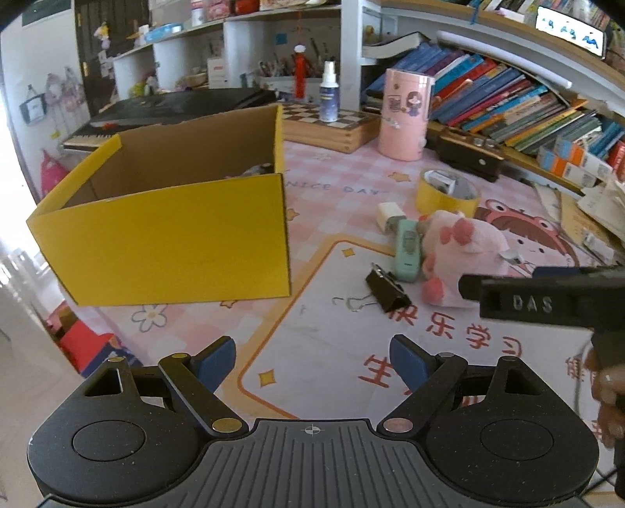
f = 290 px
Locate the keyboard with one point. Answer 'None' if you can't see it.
(156, 113)
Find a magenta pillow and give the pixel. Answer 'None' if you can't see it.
None
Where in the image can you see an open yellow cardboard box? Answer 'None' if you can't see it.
(168, 238)
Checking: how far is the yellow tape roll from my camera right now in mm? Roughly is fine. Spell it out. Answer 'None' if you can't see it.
three hundred twenty-one millimetres
